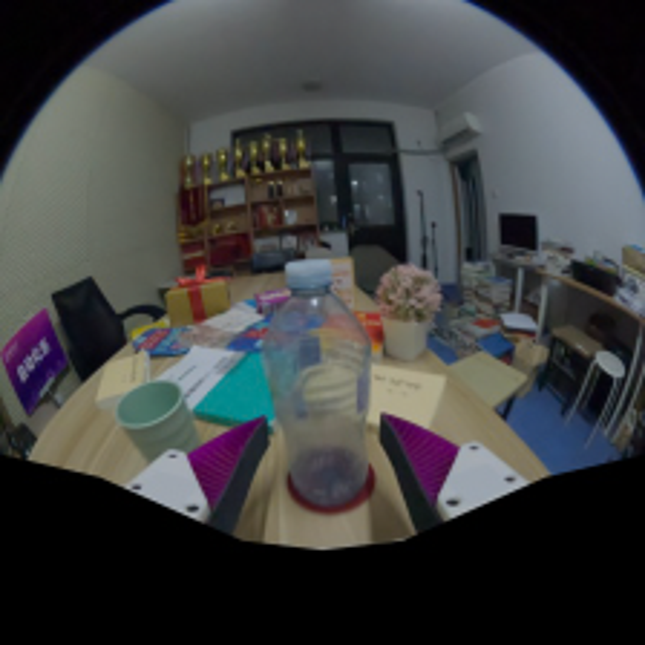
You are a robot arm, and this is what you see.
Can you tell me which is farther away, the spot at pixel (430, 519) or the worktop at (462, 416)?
The worktop at (462, 416)
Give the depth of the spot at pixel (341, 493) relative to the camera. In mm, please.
~186 millimetres
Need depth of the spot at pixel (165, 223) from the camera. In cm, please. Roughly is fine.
~245 centimetres
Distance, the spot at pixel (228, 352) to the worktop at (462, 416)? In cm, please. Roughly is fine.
~44 centimetres
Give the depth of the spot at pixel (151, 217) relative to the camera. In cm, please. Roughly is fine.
~211 centimetres
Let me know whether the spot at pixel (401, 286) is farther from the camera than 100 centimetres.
No
